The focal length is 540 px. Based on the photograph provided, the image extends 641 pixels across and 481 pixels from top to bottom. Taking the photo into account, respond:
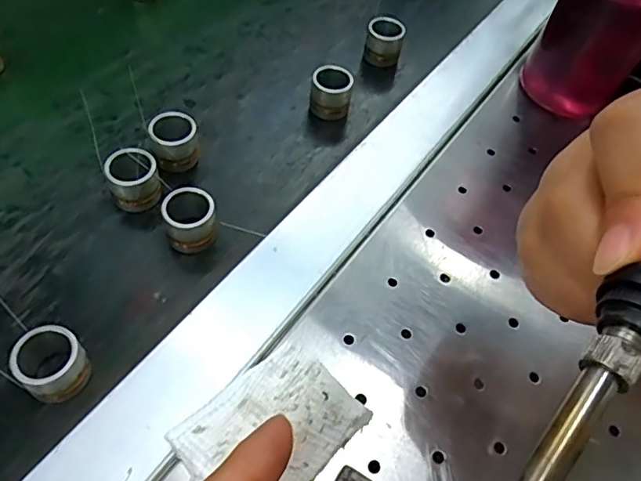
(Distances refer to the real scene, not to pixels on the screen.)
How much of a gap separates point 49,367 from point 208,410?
6.4 cm

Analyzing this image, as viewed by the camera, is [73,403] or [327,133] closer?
[73,403]

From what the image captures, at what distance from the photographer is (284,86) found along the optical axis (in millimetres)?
358

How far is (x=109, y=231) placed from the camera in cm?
27.8

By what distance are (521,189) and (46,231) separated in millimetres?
258

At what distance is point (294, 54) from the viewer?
0.380m

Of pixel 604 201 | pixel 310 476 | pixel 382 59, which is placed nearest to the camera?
pixel 604 201

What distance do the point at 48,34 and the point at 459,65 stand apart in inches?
10.86

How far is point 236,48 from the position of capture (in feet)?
1.221

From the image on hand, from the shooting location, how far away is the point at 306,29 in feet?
1.309

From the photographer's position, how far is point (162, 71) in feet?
1.148

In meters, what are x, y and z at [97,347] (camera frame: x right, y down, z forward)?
(-0.100, 0.048, 0.244)

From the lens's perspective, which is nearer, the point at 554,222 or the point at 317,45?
the point at 554,222

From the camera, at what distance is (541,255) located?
0.170 metres

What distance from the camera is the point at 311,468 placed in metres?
0.212

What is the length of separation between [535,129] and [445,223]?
10.5cm

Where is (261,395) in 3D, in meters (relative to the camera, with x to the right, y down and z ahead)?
(-0.025, 0.064, 0.226)

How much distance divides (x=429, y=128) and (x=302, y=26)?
0.135 metres

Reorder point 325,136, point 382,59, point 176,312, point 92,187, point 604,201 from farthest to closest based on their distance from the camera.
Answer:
point 382,59 > point 325,136 > point 92,187 > point 176,312 > point 604,201

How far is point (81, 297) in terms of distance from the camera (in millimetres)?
256

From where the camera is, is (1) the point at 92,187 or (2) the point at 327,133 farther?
(2) the point at 327,133

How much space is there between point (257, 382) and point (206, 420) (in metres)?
0.025

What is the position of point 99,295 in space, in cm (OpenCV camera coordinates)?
(-10.5, 2.6, 25.8)
